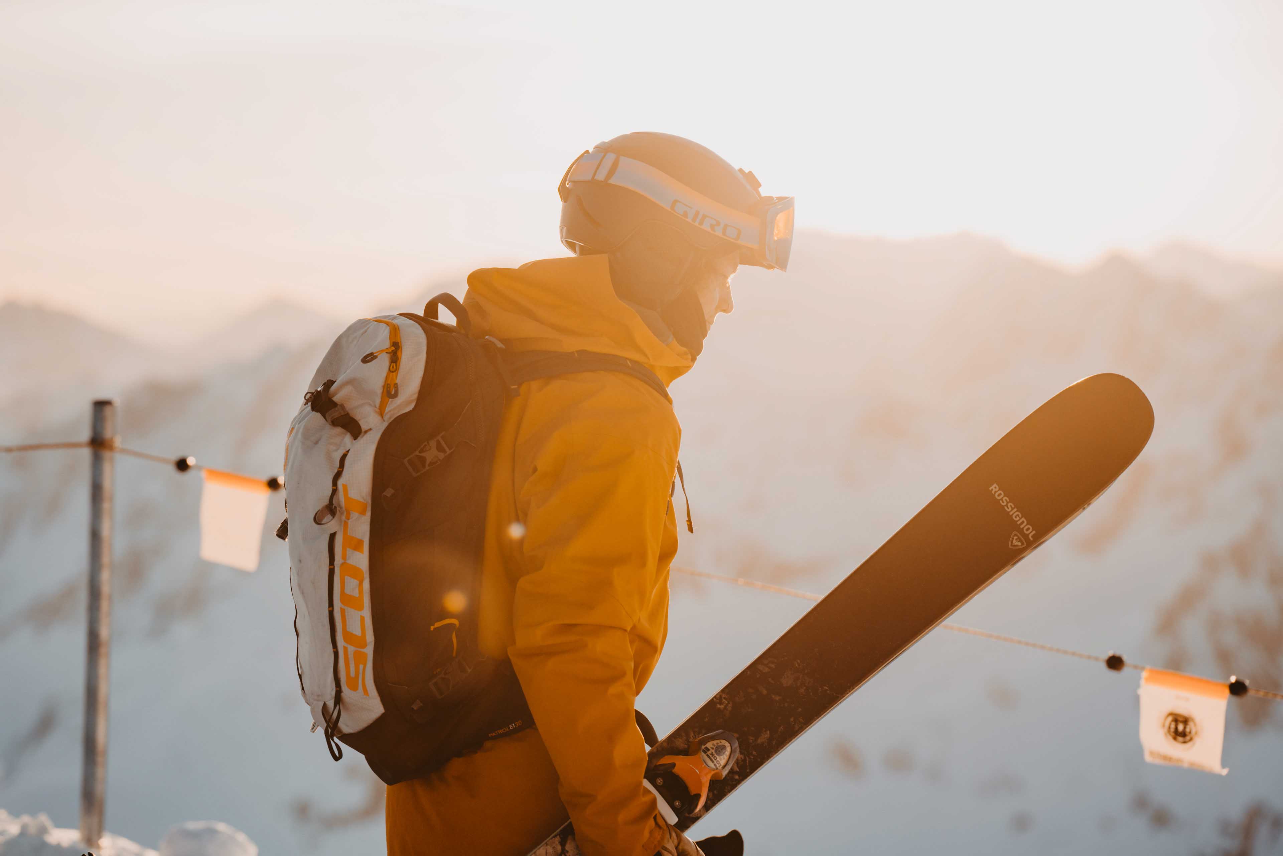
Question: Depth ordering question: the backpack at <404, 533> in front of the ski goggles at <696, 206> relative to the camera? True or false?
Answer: True

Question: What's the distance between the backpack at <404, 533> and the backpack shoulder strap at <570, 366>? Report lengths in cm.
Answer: 23.0

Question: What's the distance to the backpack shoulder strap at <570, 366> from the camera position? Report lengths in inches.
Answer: 38.6

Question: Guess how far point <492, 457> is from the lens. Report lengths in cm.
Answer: 96.1

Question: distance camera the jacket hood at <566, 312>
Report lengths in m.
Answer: 1.025

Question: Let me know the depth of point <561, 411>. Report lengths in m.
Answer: 0.947

